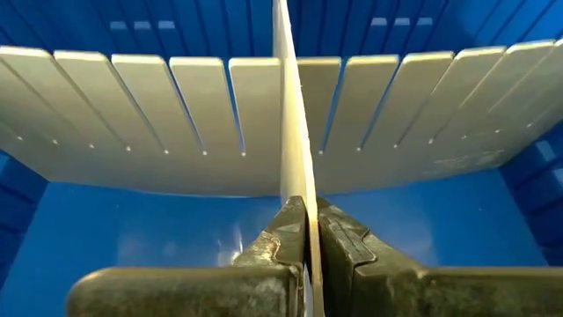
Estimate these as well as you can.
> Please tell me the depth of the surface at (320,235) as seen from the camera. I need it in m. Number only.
0.085
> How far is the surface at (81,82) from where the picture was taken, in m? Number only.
0.156
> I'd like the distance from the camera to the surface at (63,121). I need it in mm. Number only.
188
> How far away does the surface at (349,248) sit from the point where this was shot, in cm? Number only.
6.6
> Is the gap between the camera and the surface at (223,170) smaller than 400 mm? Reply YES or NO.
YES
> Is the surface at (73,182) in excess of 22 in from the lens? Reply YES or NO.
NO
